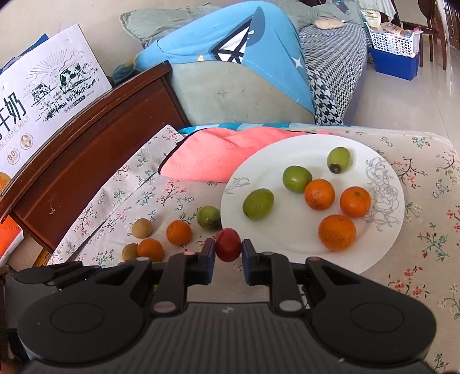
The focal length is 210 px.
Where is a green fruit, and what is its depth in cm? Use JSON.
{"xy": [258, 204], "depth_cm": 21.7}
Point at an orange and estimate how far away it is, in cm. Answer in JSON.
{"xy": [336, 230], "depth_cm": 15.9}
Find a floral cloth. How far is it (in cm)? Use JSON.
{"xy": [125, 204], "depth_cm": 36.8}
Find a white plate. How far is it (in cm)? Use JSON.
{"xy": [288, 231], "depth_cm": 20.7}
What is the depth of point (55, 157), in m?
0.29
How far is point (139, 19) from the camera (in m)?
0.55
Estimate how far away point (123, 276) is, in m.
0.08
